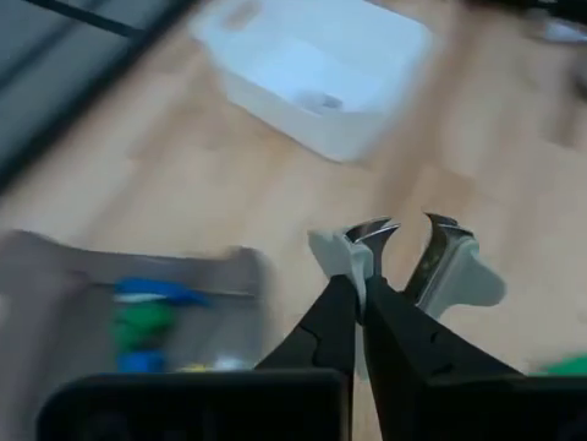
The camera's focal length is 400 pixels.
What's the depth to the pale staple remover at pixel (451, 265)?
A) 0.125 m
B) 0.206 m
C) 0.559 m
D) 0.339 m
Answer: A
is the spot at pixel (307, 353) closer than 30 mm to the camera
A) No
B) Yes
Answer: A
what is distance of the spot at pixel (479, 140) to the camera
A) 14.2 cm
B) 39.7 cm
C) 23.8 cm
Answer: B
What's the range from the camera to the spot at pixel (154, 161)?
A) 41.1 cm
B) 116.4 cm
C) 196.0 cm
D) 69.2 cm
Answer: A
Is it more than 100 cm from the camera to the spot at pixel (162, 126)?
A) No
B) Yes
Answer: A
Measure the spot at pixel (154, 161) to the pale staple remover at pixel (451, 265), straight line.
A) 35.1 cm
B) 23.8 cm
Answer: A
